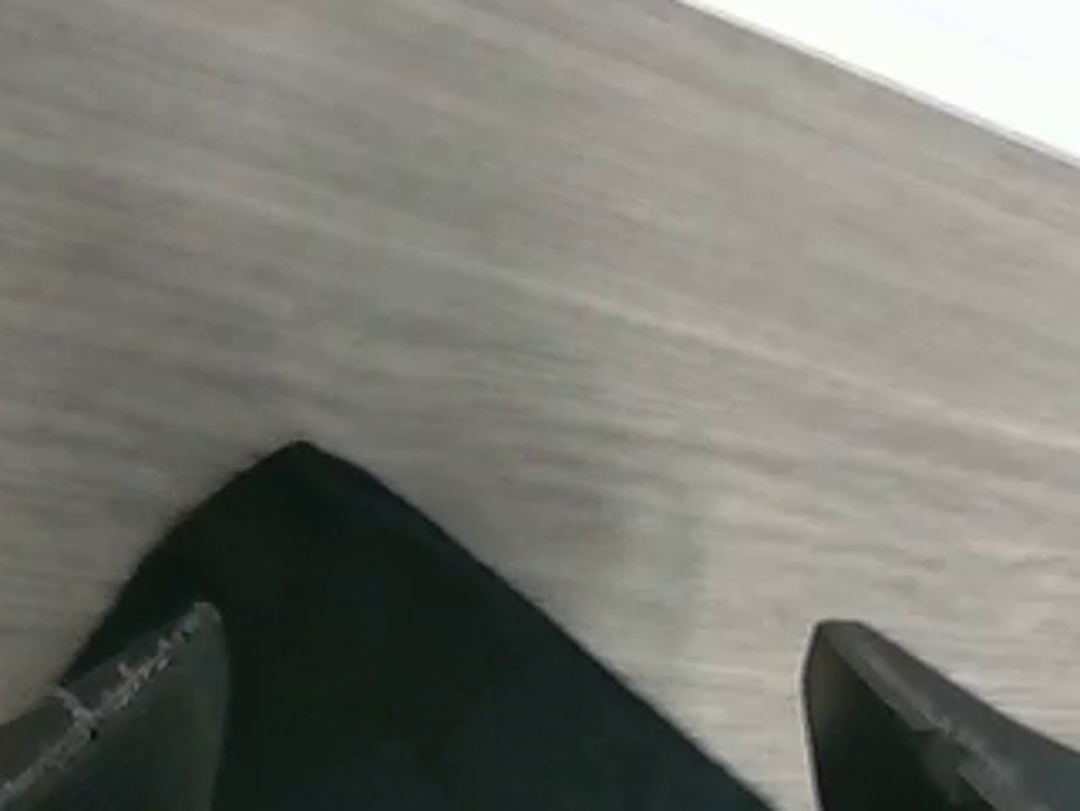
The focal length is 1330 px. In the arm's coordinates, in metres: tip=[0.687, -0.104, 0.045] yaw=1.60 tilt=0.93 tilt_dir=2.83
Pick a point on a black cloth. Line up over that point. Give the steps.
Black cloth: pixel (449, 805)
Spot straight below the gripper: (457, 616)
Offset right in the image ~ -0.001 m
Offset up in the image ~ -0.024 m
Image right, in the arm's axes = (cos(yaw), sin(yaw)) = (cos(1.60), sin(1.60)) = (-0.029, 1.000)
Image up, in the arm's axes = (-sin(yaw), cos(yaw)) = (-1.000, -0.029)
Move = offset right * image right + offset up * image up = -0.001 * (-0.029, 1.000) + (-0.024) * (-1.000, -0.029) = (0.024, 0.000) m
New position = tip + move = (0.687, -0.104) + (0.024, 0.000) = (0.711, -0.104) m
Distance to move = sqrt(0.024**2 + 0.000**2) = 0.024 m
Lined up before the move (within 0.02 m)? 0.024 >= 0.02, so no
